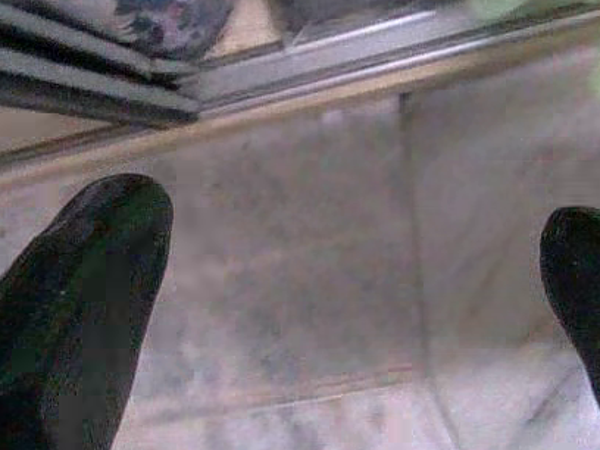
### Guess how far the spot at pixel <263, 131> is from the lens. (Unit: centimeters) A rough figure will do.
65 centimeters

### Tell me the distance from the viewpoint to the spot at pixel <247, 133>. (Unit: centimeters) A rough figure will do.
65 centimeters

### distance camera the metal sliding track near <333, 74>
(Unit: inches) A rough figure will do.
21 inches

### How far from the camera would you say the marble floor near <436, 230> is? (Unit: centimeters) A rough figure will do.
62 centimeters

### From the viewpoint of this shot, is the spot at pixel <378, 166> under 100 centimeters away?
yes

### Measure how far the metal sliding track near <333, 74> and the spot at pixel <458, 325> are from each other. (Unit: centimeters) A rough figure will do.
29 centimeters

